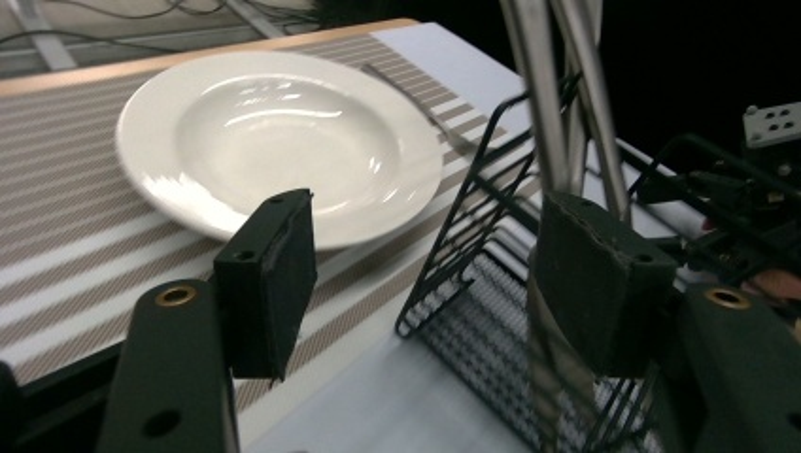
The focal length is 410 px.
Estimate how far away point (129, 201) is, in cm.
25.2
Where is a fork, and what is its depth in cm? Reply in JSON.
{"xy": [463, 146], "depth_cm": 37.8}
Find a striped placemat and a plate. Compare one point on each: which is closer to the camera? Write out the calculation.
Striped placemat: pixel (93, 248), depth: about 22.6 cm
Plate: pixel (252, 125), depth: about 31.3 cm
Comparison: 22.6 < 31.3
Answer: striped placemat
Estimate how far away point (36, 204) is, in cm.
23.5
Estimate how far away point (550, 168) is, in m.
0.150
